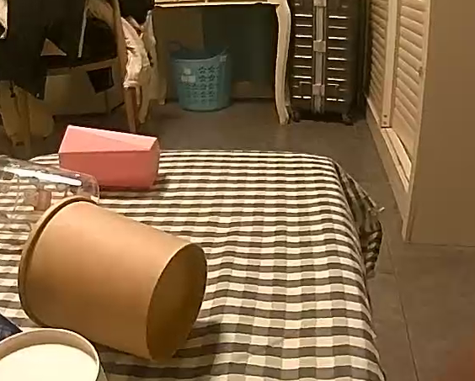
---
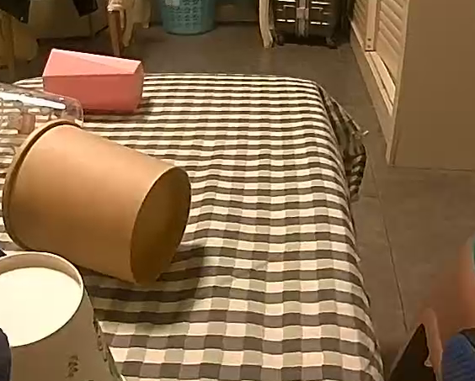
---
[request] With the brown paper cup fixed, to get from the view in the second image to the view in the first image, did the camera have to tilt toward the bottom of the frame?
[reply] no
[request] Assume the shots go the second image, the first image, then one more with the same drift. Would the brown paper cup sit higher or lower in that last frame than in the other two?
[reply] lower
